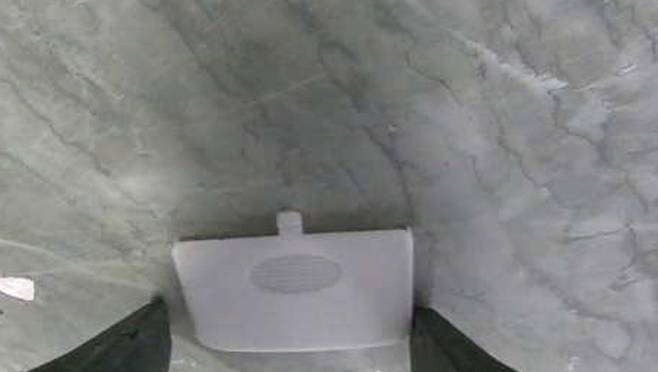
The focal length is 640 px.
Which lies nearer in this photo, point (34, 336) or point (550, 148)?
point (550, 148)

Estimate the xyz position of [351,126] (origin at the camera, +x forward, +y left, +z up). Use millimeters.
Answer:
(113, -4, 10)

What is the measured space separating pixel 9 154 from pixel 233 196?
0.04 meters

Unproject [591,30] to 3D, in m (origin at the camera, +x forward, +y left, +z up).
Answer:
(0.101, -0.040, 0.024)

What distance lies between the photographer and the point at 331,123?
0.367ft

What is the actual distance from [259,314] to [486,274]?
51mm

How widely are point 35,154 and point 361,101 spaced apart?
61 millimetres

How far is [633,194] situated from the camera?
0.405 feet

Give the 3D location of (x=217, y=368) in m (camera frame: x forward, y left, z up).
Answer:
(0.163, 0.029, -0.048)

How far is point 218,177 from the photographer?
12.0 cm

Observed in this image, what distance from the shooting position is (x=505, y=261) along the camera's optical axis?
13.6cm

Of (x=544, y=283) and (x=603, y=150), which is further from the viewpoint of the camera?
(x=544, y=283)

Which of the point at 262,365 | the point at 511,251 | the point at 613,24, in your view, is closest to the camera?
the point at 613,24

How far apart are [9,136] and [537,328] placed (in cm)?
12.2

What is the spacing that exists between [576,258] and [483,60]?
0.180 ft

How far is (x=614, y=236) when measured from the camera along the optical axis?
0.13 meters

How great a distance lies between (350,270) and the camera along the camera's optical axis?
0.13m

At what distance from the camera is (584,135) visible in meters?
0.11

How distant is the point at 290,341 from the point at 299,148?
53 mm

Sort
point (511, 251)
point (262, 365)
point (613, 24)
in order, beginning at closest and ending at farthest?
1. point (613, 24)
2. point (511, 251)
3. point (262, 365)

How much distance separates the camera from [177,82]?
0.348ft

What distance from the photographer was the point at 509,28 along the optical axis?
10.1cm

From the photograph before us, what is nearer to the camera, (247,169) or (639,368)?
(247,169)
